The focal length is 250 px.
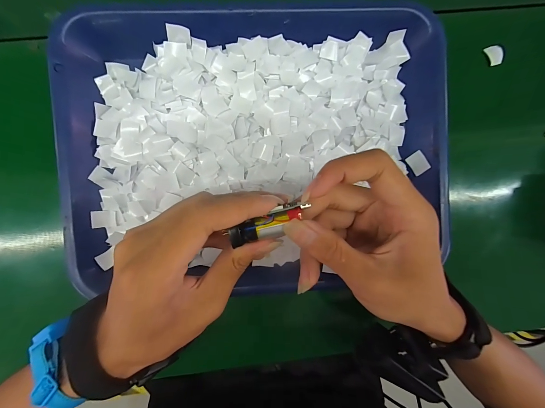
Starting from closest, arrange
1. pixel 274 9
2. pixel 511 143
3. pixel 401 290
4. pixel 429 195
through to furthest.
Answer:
1. pixel 401 290
2. pixel 274 9
3. pixel 429 195
4. pixel 511 143

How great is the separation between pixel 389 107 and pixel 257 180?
14.6 cm

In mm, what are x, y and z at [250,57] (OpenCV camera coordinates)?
(-21, -137, 231)

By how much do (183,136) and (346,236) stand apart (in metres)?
0.17

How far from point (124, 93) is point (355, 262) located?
0.24 meters

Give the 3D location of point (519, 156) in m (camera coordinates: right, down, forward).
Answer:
(0.378, -0.073, 0.379)

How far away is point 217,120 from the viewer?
23.0 centimetres

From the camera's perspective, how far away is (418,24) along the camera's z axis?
0.722 feet

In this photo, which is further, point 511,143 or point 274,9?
point 511,143

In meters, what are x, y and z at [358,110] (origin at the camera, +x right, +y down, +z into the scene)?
(0.082, -0.090, 0.237)

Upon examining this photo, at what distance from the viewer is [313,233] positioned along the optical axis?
14.5 centimetres

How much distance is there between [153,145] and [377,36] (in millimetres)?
231

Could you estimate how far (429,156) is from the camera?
0.23 m

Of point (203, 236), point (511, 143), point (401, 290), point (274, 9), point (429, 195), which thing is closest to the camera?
point (203, 236)

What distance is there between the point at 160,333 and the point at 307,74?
9.43 inches

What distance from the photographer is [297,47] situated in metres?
0.23

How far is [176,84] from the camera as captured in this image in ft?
0.74

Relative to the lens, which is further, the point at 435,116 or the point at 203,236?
the point at 435,116

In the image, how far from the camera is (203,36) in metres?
0.22

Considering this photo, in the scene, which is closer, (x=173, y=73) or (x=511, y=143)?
(x=173, y=73)

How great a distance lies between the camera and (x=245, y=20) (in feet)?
0.69

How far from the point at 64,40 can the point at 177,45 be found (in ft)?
0.29

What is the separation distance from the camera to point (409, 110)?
24.1 cm
